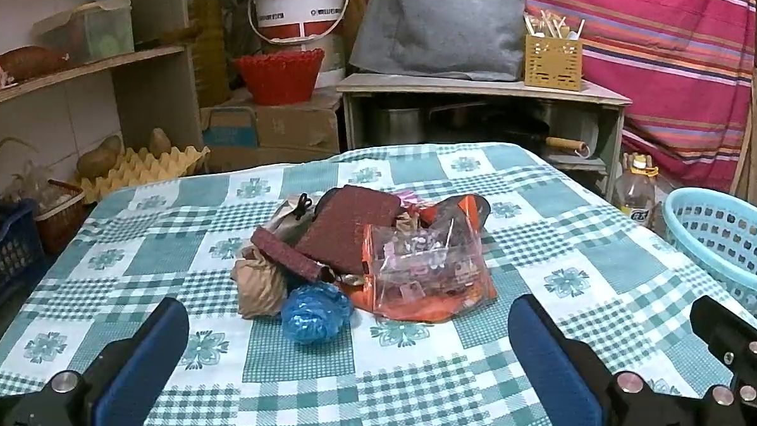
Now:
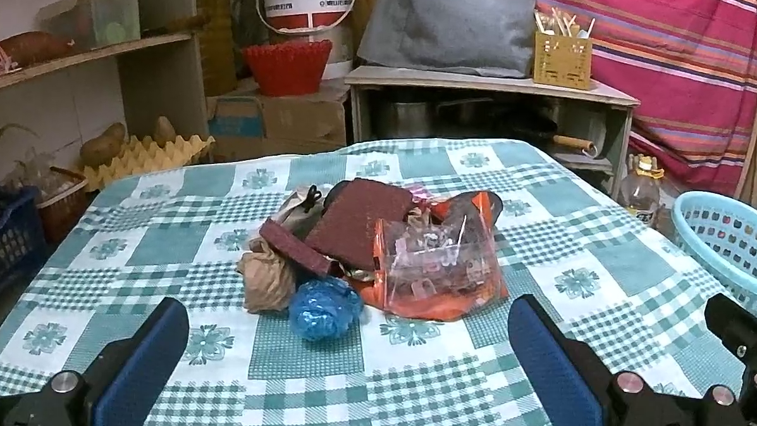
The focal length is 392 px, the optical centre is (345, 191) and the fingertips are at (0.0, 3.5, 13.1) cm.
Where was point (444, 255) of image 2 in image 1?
[432, 258]
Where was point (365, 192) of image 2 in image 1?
[354, 198]
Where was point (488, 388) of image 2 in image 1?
[477, 388]
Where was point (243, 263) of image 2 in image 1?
[236, 270]
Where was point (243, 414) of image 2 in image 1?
[238, 416]
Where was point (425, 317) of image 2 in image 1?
[415, 319]
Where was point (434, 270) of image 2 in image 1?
[422, 273]
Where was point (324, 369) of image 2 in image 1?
[316, 372]
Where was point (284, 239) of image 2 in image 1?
[275, 246]
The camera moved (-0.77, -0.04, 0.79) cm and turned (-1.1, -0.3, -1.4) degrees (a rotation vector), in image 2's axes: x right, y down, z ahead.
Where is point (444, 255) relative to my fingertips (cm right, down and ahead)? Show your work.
Match in image 1: (432, 258)
Lens distortion: too large to triangulate
Depth ~ 28.3 cm
Right of the camera ~ 7.4 cm
Down from the camera ~ 4.7 cm
Offset = (right, down, depth) - fingertips = (7.4, 4.7, 28.3) - (0.0, 3.5, 13.1) = (7.4, 1.2, 15.2) cm
Between the fingers? no
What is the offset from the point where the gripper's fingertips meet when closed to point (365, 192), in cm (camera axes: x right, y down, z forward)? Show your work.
Match in image 1: (354, 198)
Lens distortion: small
With the camera's turn undone = (354, 198) rotated by (1.1, 0.3, 1.4) degrees = (356, 191)
Shift in x = 356 - 365 = -9 px, too small to triangulate
Depth ~ 34.4 cm
Right of the camera = (x - centre x) * depth / focal length = (365 - 345) * 34.4 / 392 = 1.8 cm
Down from the camera = (y - centre y) * depth / focal length = (192 - 191) * 34.4 / 392 = 0.1 cm
Offset = (right, down, depth) - fingertips = (1.8, 0.1, 34.4) - (0.0, 3.5, 13.1) = (1.8, -3.4, 21.3) cm
Between the fingers? no
